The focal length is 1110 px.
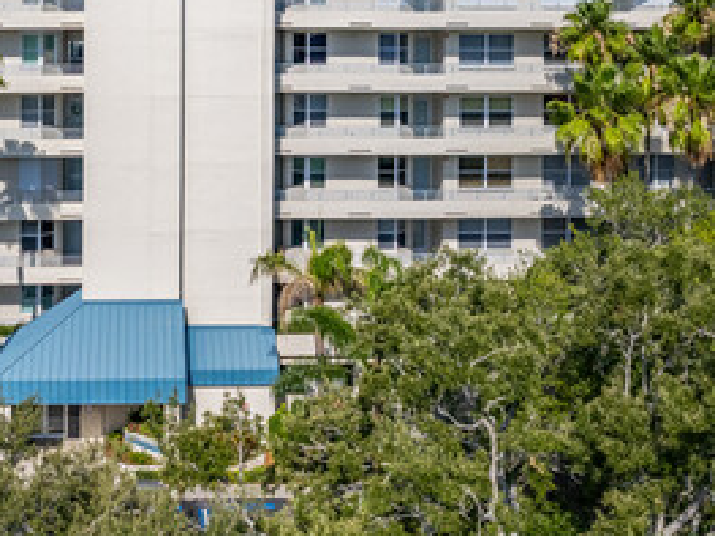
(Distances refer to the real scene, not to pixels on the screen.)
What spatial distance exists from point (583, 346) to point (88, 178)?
2394 centimetres

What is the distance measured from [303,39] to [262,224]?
8382 mm

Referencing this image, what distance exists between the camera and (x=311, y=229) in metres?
47.0

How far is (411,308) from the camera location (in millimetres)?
24249

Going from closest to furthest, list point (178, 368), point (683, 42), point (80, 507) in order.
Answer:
point (80, 507), point (178, 368), point (683, 42)

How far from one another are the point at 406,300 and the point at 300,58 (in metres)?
23.9

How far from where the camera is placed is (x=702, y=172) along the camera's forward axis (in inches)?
2012

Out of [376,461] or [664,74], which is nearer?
[376,461]

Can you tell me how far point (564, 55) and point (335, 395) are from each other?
27.4 m

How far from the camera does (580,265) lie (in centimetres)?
3040

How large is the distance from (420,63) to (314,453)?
2696 cm

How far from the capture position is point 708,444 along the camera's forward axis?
70.5 feet

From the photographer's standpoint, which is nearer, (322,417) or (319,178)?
(322,417)

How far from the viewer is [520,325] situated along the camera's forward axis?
23.3 meters

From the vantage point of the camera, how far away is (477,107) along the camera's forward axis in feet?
158

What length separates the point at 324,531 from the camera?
63.8 feet

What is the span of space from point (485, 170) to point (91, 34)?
17.7 meters

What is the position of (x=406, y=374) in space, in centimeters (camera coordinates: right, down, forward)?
(92, 210, 2300)

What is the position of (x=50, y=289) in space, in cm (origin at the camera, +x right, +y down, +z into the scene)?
(-1261, 94, 4468)

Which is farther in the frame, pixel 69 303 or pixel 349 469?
pixel 69 303

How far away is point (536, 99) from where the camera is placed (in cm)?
4859

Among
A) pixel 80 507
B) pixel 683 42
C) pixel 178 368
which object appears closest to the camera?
pixel 80 507

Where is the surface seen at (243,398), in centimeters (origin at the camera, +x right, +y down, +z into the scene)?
(-408, 460, 3965)
